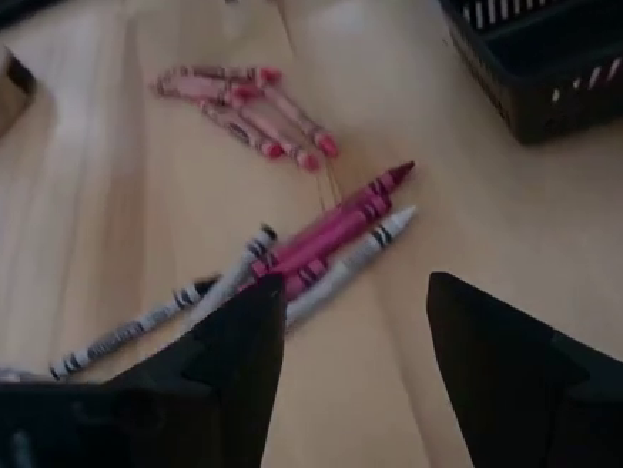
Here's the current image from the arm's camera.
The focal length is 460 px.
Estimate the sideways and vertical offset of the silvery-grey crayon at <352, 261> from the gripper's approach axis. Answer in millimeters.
4 mm right; 31 mm down
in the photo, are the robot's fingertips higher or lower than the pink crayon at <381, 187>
lower
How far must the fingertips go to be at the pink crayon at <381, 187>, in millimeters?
112 mm
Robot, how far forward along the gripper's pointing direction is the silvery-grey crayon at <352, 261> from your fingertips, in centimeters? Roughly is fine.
8 cm
